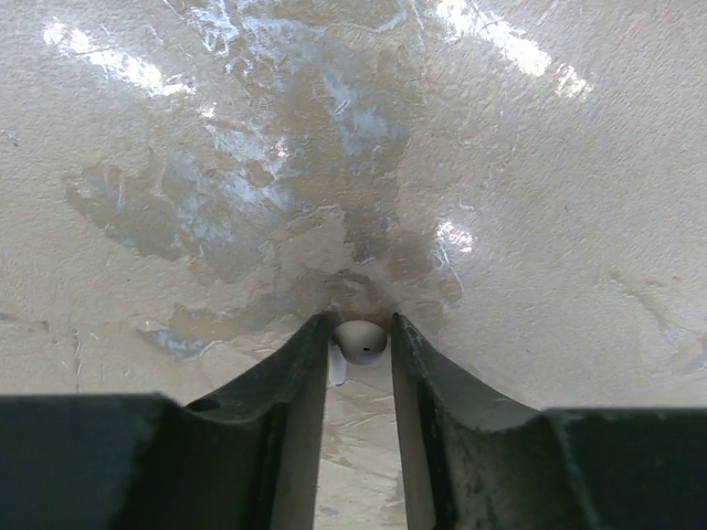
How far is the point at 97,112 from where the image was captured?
0.380 ft

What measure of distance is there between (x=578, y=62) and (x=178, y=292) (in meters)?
0.136

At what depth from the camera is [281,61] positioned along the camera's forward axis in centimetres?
10.9

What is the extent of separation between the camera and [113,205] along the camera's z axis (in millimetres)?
130

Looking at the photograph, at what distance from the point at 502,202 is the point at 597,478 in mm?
106

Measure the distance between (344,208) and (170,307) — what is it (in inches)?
2.78

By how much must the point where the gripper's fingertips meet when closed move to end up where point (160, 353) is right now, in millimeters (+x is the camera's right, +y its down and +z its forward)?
(-73, 12, 10)

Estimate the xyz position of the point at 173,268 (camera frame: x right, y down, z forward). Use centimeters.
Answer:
(-6.1, -0.1, 14.1)

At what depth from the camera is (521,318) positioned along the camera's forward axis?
0.149 metres

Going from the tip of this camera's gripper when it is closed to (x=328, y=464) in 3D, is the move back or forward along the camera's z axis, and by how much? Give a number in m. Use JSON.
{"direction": "forward", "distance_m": 0.041}

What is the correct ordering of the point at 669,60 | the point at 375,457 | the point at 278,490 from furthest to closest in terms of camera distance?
the point at 375,457 → the point at 669,60 → the point at 278,490

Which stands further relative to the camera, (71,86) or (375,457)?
(375,457)

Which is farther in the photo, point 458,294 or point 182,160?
point 458,294

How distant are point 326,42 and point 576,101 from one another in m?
0.067

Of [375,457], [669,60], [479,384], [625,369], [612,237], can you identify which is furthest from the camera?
[375,457]

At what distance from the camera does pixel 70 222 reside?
0.133 meters

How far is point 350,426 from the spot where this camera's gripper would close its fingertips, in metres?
0.054

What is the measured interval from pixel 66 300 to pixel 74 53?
81mm

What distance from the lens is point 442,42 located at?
0.350 feet

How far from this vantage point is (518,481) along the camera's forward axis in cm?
3.7

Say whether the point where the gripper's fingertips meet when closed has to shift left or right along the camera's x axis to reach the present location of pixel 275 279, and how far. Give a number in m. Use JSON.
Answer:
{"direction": "left", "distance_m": 0.027}

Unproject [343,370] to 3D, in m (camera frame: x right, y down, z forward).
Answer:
(-0.007, 0.036, 0.161)

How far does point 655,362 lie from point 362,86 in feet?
0.470

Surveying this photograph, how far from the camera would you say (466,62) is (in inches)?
4.29

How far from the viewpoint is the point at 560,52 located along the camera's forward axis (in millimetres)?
107

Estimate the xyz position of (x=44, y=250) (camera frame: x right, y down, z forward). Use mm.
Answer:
(-102, -7, 138)

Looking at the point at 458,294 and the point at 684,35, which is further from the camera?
the point at 458,294
